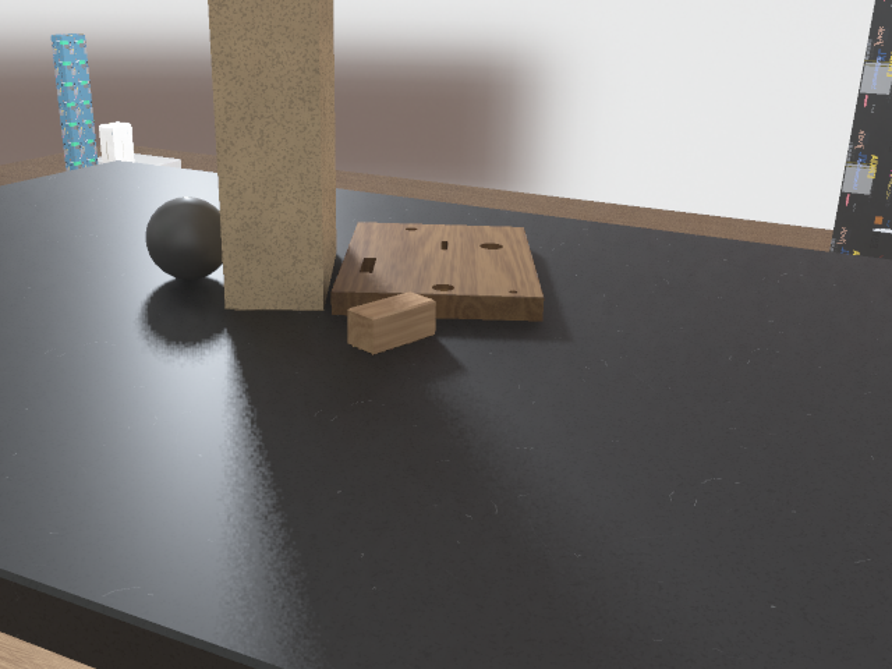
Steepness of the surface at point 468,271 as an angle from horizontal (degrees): 0
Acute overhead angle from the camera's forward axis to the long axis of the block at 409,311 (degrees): 44
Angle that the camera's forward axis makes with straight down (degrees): 69
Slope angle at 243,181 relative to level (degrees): 90
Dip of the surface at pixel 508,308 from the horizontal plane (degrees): 90
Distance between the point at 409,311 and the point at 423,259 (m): 0.126
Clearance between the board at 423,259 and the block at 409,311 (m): 0.016
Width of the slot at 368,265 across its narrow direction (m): 0.009
